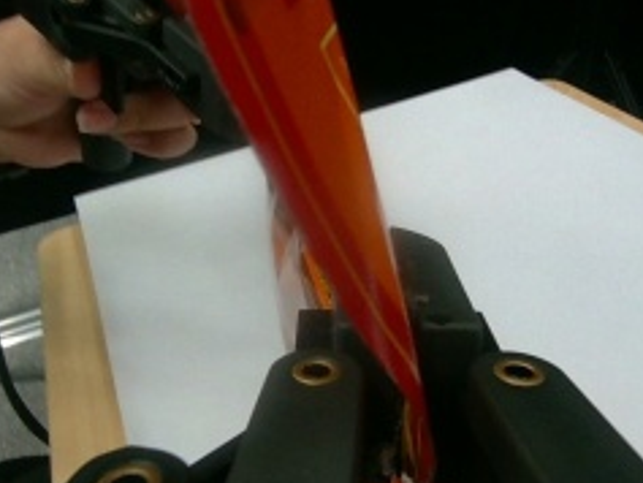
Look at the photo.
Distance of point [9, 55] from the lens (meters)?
Point [9, 55] sits about 0.249 meters away.
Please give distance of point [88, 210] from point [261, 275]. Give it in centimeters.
I'd say 20.1 centimeters.
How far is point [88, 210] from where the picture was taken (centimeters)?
I'd estimate 53.8 centimeters.
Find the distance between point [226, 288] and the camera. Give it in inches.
Depth: 17.1 inches.
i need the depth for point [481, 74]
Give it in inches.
Around 60.0 inches.
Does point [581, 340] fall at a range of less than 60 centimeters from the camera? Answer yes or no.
yes
